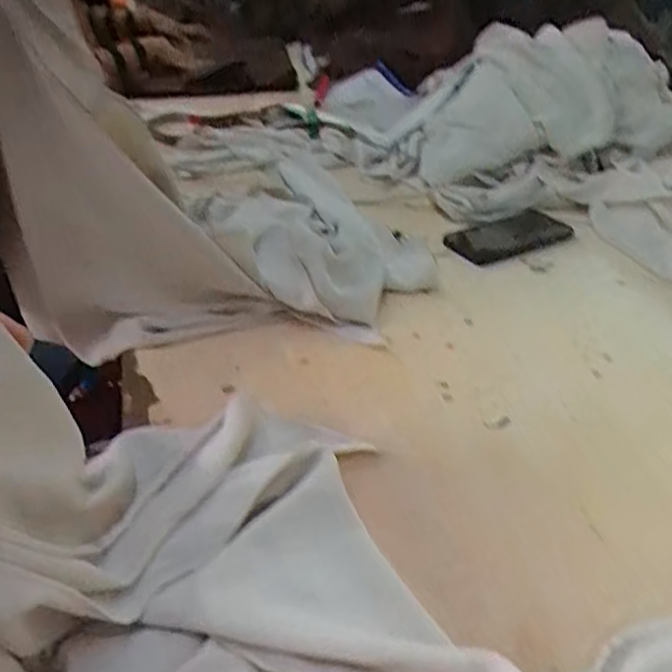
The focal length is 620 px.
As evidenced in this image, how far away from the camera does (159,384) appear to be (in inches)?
21.87

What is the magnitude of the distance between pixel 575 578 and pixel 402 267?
36.7cm

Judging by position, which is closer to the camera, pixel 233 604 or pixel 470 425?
pixel 233 604

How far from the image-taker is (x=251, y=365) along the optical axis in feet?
1.853

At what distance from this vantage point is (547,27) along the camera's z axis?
92.6 cm

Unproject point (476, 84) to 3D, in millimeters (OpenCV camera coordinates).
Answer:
(200, -361, 889)

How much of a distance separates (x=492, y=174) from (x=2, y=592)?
71.8 cm

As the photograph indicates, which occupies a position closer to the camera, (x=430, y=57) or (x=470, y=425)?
(x=470, y=425)

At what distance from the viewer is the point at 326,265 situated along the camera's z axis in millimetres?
585

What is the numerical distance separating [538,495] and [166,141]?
31.15 inches

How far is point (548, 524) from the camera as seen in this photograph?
1.389 feet

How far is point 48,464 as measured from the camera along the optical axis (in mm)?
337

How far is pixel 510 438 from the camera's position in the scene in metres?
0.490

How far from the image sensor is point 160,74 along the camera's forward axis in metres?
1.034

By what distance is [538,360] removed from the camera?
57.1 cm

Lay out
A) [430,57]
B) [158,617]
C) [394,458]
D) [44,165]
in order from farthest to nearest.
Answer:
[430,57] → [44,165] → [394,458] → [158,617]

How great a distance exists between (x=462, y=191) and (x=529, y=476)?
1.463 ft

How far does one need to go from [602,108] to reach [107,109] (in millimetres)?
688

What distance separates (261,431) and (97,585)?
0.164 m

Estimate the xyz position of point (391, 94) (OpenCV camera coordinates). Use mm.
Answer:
(97, -423, 1090)

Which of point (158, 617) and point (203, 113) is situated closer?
point (158, 617)

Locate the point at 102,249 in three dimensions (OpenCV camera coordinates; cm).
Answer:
(-28.1, -10.5, 74.7)

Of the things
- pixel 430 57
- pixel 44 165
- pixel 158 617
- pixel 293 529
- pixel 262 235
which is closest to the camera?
pixel 158 617
